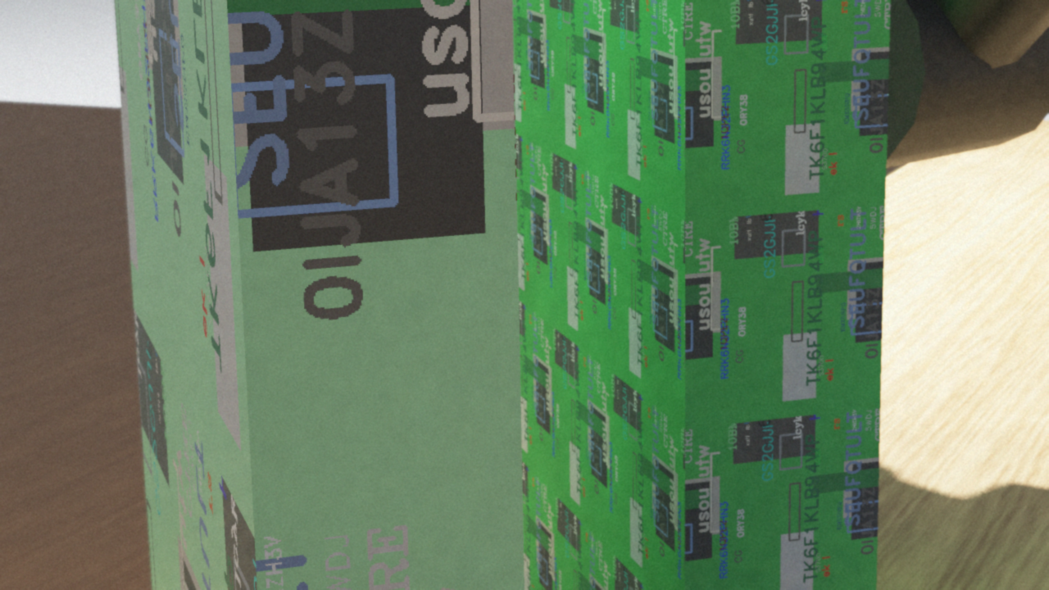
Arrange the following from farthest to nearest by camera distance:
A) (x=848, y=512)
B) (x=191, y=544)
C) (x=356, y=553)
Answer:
(x=848, y=512)
(x=191, y=544)
(x=356, y=553)

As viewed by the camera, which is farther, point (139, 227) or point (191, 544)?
point (139, 227)

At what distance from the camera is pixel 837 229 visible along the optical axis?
51.1cm

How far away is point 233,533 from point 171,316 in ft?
0.28

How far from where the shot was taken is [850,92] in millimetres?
503

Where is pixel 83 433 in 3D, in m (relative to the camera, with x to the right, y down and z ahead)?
(-0.654, 0.205, 3.060)

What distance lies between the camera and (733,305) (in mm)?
507

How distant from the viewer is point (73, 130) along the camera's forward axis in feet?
19.34

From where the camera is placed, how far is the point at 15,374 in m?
3.38

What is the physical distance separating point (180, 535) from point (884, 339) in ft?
1.75

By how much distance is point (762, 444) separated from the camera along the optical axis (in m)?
0.52

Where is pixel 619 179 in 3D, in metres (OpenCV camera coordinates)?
(0.025, -0.030, 0.541)

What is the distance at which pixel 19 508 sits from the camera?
2.74 m

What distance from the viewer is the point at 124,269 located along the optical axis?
413.2 cm

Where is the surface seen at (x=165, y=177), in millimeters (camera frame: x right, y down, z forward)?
(-82, -27, 472)

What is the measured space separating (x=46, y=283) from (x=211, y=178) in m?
3.73

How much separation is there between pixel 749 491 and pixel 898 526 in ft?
0.73

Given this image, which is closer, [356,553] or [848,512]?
[356,553]

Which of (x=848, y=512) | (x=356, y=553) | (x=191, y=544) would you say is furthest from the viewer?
(x=848, y=512)

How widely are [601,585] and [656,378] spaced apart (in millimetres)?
86

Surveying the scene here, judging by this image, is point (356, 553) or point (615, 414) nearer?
point (356, 553)

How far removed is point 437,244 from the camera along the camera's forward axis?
1.264 feet

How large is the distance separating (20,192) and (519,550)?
4.73 metres
